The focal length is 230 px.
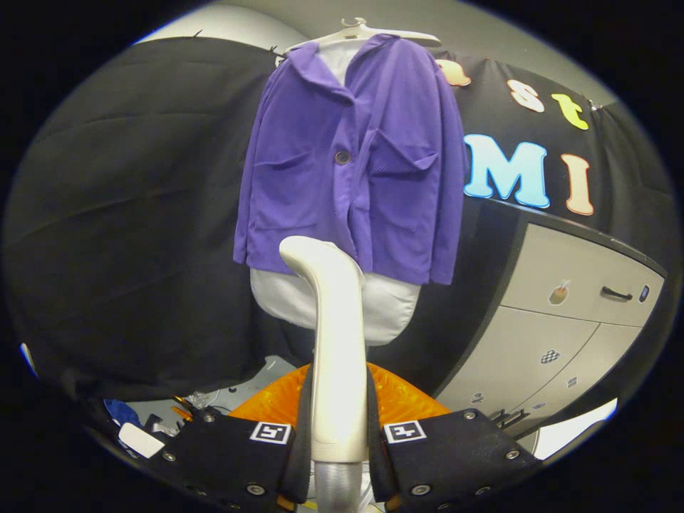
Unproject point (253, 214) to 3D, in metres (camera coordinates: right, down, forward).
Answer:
(-0.156, -0.085, 0.386)

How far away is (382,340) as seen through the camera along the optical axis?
39.3 centimetres

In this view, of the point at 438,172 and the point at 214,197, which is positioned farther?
the point at 214,197

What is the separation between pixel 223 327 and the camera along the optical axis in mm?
996

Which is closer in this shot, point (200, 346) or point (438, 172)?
point (438, 172)

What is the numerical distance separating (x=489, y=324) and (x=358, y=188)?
0.32 metres

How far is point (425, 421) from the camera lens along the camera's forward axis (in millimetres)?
61

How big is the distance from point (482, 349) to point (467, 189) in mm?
682

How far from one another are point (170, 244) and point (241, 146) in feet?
1.84

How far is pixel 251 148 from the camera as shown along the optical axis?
39.1 cm

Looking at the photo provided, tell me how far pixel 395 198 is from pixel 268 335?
3.955 ft

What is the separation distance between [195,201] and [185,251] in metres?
0.24

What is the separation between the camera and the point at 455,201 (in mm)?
306

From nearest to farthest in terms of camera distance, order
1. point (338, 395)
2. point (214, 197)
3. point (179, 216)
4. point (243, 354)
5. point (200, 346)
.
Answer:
point (338, 395) → point (179, 216) → point (214, 197) → point (200, 346) → point (243, 354)

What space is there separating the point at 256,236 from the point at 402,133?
304mm

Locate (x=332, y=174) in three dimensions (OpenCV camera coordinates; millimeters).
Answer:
(-13, -135, 318)

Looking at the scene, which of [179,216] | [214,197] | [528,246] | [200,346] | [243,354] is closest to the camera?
[528,246]

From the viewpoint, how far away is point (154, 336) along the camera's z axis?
723mm

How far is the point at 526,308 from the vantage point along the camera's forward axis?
0.27m

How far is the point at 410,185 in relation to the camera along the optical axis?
300 millimetres

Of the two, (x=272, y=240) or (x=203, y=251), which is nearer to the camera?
(x=272, y=240)

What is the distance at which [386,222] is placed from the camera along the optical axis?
0.33m

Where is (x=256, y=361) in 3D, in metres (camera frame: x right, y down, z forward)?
(-0.514, 0.724, 1.212)
